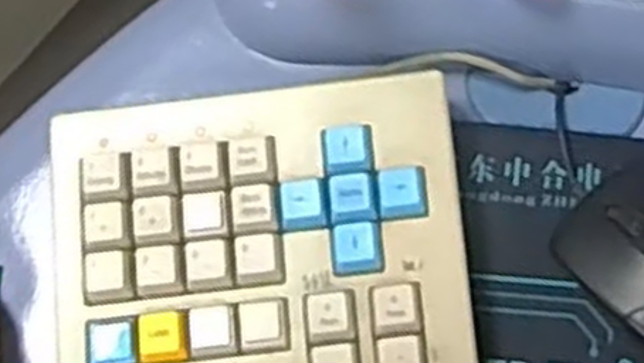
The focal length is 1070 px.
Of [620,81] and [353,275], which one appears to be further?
[620,81]

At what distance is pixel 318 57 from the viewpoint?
17.99 inches

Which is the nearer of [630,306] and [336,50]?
[630,306]

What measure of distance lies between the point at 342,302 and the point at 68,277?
0.10 m

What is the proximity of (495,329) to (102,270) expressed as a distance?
0.501ft

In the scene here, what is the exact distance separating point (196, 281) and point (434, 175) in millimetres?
98

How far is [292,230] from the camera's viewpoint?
1.354 ft

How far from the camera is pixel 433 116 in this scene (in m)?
0.41

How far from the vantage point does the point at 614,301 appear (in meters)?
0.40

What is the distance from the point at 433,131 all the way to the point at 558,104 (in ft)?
0.22

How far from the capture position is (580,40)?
17.76 inches

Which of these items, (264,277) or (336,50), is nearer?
(264,277)

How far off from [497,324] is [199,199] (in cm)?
12.6

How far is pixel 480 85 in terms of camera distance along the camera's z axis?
45.2 centimetres

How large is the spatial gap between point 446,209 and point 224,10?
0.458 feet

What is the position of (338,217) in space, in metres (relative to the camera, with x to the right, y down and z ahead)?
(0.006, 0.014, 0.410)

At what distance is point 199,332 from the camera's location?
1.344 feet

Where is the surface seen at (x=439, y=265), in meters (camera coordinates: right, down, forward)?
(0.044, 0.032, 0.405)

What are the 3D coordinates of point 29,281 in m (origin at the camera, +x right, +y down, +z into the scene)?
(-0.120, 0.041, 0.462)

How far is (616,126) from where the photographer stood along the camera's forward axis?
0.44 m

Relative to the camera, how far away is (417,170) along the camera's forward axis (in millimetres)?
409
